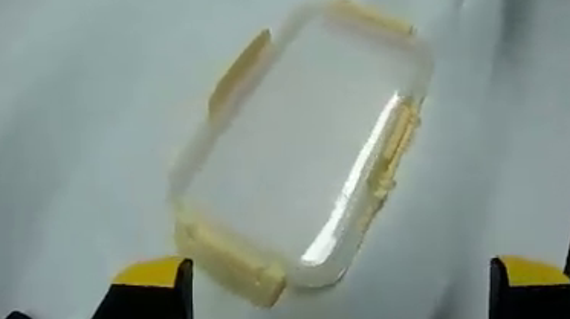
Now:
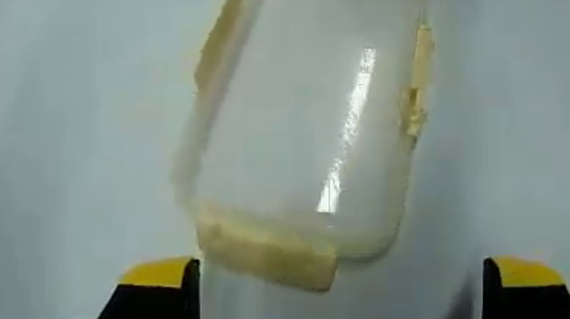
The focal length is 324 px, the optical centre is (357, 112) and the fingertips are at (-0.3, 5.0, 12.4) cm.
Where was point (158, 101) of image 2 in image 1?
[172, 114]
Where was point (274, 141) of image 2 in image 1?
[262, 171]
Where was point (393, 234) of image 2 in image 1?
[341, 274]
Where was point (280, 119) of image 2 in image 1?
[272, 155]
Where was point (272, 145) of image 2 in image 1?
[260, 175]
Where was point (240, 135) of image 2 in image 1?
[235, 160]
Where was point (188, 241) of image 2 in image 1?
[167, 235]
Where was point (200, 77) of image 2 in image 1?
[213, 104]
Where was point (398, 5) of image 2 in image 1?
[400, 78]
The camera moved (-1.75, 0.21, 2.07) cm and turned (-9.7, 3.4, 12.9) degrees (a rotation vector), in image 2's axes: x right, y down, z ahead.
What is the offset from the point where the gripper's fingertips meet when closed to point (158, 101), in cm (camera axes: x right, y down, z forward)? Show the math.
Match in image 1: (172, 114)
Lens distortion: too large to triangulate
Depth by eye ≈ 15.7 cm
Right of the camera ≈ -11.2 cm
Down from the camera ≈ -0.6 cm
From the fingertips = (right, down, depth) − fingertips = (-11.2, -0.6, 15.7) − (-0.3, 5.0, 12.4) = (-10.9, -5.6, 3.3) cm
Would closing now pinch that exact spot? no
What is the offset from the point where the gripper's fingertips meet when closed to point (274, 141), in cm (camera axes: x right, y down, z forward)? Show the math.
Match in image 1: (262, 171)
Lens distortion: too large to triangulate
Depth by eye ≈ 15.0 cm
Right of the camera = (x − centre x) × depth / focal length = (274 − 357) × 15.0 / 324 = -3.8 cm
Down from the camera = (y − centre y) × depth / focal length = (141 − 112) × 15.0 / 324 = 1.3 cm
From the fingertips = (right, down, depth) − fingertips = (-3.8, 1.3, 15.0) − (-0.3, 5.0, 12.4) = (-3.5, -3.7, 2.6) cm
Would closing now pinch that exact spot? no
